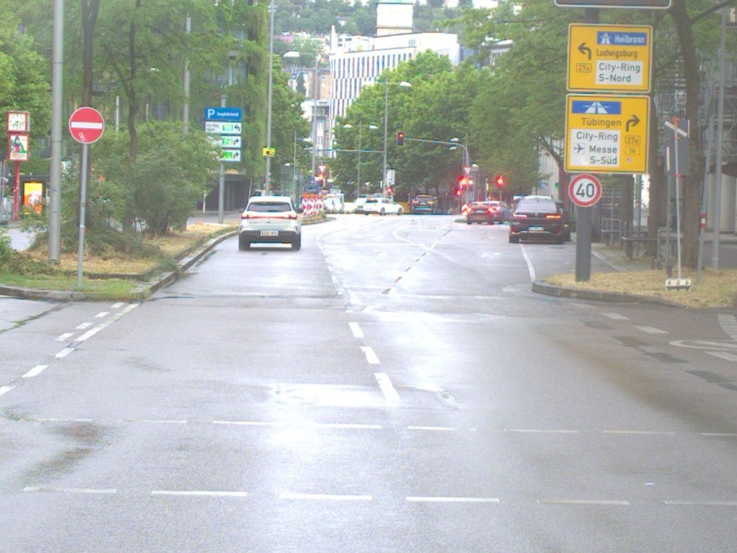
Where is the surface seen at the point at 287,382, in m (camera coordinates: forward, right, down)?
(20.62, -0.72, 0.93)

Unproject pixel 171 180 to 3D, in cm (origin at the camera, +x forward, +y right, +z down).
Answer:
(5529, -473, -229)

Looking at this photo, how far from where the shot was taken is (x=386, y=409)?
716 inches

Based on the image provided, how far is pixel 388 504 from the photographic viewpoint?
1238 cm

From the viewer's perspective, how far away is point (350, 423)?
17.0 m

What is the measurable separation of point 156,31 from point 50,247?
36.7 feet

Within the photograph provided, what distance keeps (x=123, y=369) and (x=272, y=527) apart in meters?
10.6

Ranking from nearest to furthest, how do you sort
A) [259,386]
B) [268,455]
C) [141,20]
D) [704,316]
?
[268,455] < [259,386] < [704,316] < [141,20]

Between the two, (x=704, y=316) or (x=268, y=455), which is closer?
(x=268, y=455)

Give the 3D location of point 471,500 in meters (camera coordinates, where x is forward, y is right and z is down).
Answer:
(12.79, 0.57, 1.22)

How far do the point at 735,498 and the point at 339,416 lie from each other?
4.90m

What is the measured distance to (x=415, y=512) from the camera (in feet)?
40.0

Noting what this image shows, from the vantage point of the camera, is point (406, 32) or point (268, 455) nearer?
point (268, 455)

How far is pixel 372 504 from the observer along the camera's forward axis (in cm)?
1228

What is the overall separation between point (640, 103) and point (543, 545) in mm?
31272

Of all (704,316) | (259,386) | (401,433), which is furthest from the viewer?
(704,316)

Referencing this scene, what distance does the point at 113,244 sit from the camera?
1898 inches

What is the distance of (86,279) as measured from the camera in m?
39.5

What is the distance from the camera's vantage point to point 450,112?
42073mm

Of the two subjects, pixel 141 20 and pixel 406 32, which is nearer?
pixel 406 32

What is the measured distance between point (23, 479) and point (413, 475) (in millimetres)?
2338

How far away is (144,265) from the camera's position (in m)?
44.0

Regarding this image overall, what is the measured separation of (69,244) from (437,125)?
9830 millimetres
